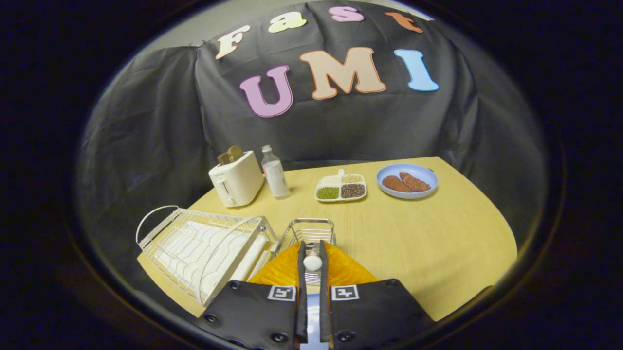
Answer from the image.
If you stretched a string from the blue plate at (x=408, y=171) straight to the table at (x=438, y=243), how long would it be? Use a full sentence. The distance of the blue plate at (x=408, y=171) from the table at (x=438, y=243) is about 32.1 cm.
Please report the distance between the lens and the cream toaster at (x=237, y=183). Use a full sentence. The cream toaster at (x=237, y=183) appears at a camera distance of 46.3 cm.
I'm checking: the surface at (x=378, y=90) further than 100 cm from the camera? Write 1 for yes and 0 for no. 0
Report the depth value at the orange plate at (x=346, y=270). Use a full sentence. The camera's distance to the orange plate at (x=346, y=270) comes out to 9.1 cm.
